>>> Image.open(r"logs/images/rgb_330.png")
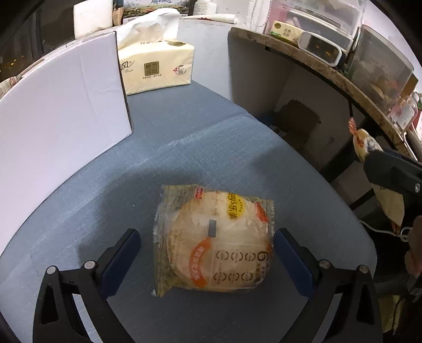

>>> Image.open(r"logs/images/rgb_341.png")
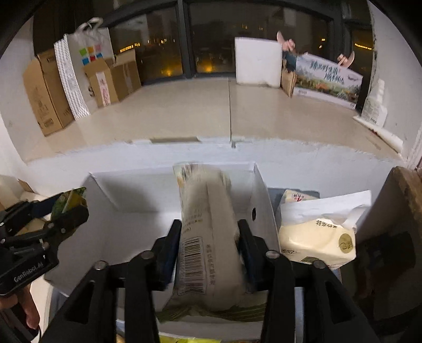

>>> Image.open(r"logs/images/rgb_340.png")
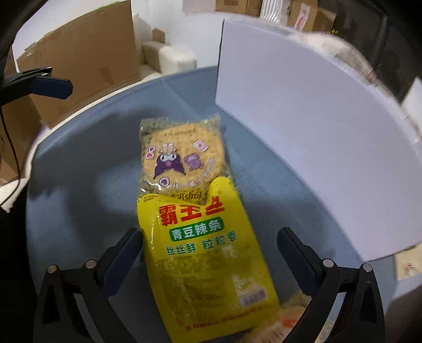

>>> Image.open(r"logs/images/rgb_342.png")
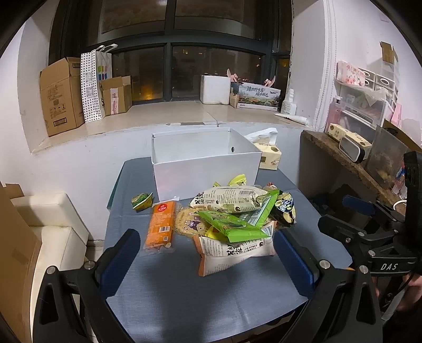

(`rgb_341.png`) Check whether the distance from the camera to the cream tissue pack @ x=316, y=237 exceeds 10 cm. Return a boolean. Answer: True
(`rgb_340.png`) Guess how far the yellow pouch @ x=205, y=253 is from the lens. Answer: 10 cm.
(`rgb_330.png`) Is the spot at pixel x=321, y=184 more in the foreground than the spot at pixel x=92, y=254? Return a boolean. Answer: False
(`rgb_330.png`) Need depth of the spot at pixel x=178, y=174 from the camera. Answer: 15 cm.
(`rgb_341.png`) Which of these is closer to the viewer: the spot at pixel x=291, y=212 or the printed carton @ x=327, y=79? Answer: The spot at pixel x=291, y=212.
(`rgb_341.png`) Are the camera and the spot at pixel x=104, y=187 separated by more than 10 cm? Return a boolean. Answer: True
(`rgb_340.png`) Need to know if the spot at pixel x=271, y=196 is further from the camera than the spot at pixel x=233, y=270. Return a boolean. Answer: True
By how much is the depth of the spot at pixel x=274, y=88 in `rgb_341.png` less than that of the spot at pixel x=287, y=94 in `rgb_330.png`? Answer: 45 cm.
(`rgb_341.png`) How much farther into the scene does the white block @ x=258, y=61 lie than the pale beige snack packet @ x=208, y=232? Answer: 32 cm.
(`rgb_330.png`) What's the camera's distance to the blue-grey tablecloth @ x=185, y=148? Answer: 17 cm.
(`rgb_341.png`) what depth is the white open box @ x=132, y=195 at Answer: 27 cm.
